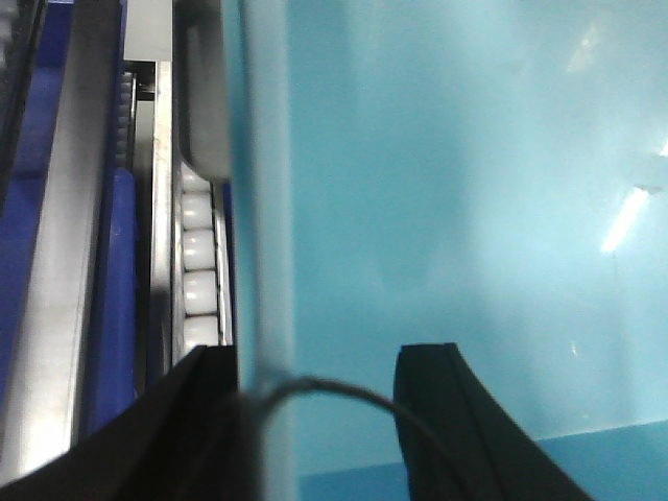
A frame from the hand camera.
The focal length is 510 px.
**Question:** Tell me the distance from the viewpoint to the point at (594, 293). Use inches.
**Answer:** 8.3in.

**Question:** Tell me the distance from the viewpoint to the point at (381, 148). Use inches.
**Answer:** 8.4in.

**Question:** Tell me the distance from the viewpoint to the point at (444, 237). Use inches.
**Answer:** 8.3in.

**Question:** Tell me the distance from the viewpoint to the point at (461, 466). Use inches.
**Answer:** 2.9in.

